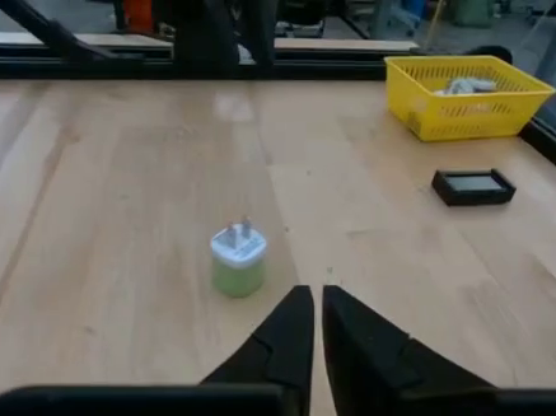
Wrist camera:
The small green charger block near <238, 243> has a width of 0.03 meters.
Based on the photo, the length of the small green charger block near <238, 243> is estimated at 0.05 meters.
